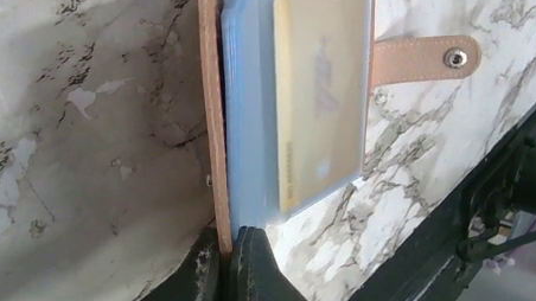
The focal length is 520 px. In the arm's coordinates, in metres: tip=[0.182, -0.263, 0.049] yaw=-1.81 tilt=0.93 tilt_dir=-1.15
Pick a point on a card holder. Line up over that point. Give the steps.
Card holder: pixel (445, 56)
Spot straight below the gripper: (156, 203)
Offset right in the image: about 0.140 m
Offset up in the image: about 0.039 m
Image right, in the arm's axes = (cos(yaw), sin(yaw)) = (cos(-1.81), sin(-1.81)) = (-0.237, -0.972)
Image up, in the arm's axes = (-sin(yaw), cos(yaw)) = (0.972, -0.237)
Move = offset right * image right + offset up * image up = 0.140 * (-0.237, -0.972) + 0.039 * (0.972, -0.237) = (0.005, -0.145) m
Goal = tip + move = (0.182, -0.263) + (0.005, -0.145) = (0.187, -0.408) m
Distance to move = sqrt(0.005^2 + (-0.145)^2) = 0.145 m
Lined up to begin with (within 0.02 m)? 0.145 >= 0.02, so no
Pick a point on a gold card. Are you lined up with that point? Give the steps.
Gold card: pixel (323, 37)
Spot straight below the gripper: (156, 203)
Offset right in the image: about 0.073 m
Offset up in the image: about 0.051 m
Image right, in the arm's axes = (cos(yaw), sin(yaw)) = (cos(-1.81), sin(-1.81)) = (-0.237, -0.972)
Image up, in the arm's axes = (-sin(yaw), cos(yaw)) = (0.972, -0.237)
Move = offset right * image right + offset up * image up = 0.073 * (-0.237, -0.972) + 0.051 * (0.972, -0.237) = (0.032, -0.083) m
Goal = tip + move = (0.182, -0.263) + (0.032, -0.083) = (0.214, -0.346) m
Distance to move = sqrt(0.032^2 + (-0.083)^2) = 0.089 m
Lined up (within 0.02 m)? 0.089 >= 0.02, so no
